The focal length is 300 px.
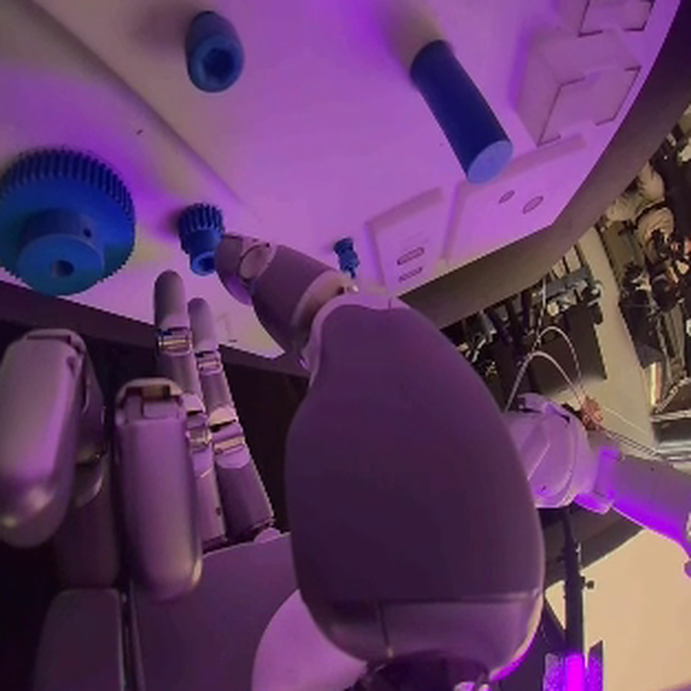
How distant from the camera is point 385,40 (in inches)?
3.32

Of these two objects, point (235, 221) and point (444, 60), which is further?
point (235, 221)

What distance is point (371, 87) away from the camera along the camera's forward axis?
101 millimetres

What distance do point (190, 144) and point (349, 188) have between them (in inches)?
3.42

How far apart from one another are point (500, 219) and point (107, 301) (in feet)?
1.017

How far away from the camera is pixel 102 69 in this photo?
0.053 metres

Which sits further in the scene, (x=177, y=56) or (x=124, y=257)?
(x=124, y=257)

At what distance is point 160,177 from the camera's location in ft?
0.321

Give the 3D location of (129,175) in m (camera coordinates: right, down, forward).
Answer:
(-0.080, -0.055, 0.088)

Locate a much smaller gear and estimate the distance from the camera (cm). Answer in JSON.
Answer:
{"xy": [202, 235], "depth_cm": 12.1}

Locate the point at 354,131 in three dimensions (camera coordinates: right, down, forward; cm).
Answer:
(0.7, -7.4, 12.0)

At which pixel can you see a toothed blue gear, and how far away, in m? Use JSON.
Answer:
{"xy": [58, 219], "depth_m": 0.067}

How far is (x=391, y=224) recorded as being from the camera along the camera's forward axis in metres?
0.194

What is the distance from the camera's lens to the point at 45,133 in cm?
5.4

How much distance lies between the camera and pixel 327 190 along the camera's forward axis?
0.151 metres

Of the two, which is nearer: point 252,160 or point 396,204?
point 252,160

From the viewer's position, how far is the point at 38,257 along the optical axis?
0.067 metres

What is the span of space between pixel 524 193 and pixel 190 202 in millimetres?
239

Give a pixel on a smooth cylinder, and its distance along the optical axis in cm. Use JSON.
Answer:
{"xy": [460, 107], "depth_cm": 8.1}

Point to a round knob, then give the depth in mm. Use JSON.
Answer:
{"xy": [217, 51], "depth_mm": 53}

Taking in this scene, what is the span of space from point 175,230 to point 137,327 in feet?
0.335
